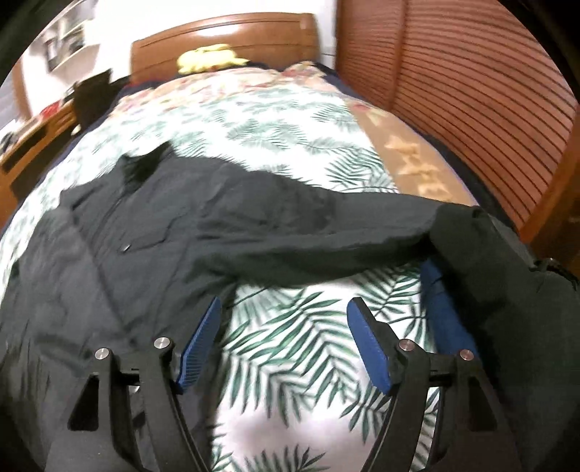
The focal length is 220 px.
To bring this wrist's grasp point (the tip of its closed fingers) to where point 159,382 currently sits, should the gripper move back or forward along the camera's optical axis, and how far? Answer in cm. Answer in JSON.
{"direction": "back", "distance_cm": 7.7}

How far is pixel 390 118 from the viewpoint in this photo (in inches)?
16.59

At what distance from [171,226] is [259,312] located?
0.553 feet

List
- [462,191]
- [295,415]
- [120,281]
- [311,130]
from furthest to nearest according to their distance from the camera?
1. [311,130]
2. [462,191]
3. [120,281]
4. [295,415]

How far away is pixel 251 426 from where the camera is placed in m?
0.14

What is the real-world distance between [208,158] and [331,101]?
0.35 metres

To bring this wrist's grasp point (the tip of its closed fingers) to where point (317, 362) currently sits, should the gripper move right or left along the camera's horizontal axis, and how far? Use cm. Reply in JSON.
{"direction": "right", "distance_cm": 2.9}

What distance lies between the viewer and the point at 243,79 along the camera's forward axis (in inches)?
39.29

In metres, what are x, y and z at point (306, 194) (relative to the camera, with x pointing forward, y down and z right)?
(0.281, -0.059, 0.029)

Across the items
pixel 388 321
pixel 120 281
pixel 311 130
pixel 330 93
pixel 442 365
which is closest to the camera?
pixel 442 365

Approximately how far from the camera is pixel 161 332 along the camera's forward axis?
18.4cm

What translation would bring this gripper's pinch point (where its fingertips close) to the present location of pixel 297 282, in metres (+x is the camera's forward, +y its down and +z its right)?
(0.104, 0.007, 0.013)

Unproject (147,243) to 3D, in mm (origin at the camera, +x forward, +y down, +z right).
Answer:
(265, 3, -186)

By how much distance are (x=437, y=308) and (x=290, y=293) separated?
0.15 metres

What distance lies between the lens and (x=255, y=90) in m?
0.78

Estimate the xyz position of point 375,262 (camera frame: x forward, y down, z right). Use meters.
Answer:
(0.209, 0.022, 0.091)

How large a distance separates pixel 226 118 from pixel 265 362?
617 mm

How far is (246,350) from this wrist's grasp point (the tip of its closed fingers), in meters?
0.10

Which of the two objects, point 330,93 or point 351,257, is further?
point 330,93

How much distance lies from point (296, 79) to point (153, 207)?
109.6cm

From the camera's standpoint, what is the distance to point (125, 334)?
175 millimetres

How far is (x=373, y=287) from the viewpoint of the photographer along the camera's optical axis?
222 mm

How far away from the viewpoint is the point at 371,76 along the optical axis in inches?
29.63

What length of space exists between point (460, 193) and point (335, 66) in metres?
1.41

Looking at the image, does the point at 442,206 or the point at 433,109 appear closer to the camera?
the point at 442,206

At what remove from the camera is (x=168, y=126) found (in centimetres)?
59.1
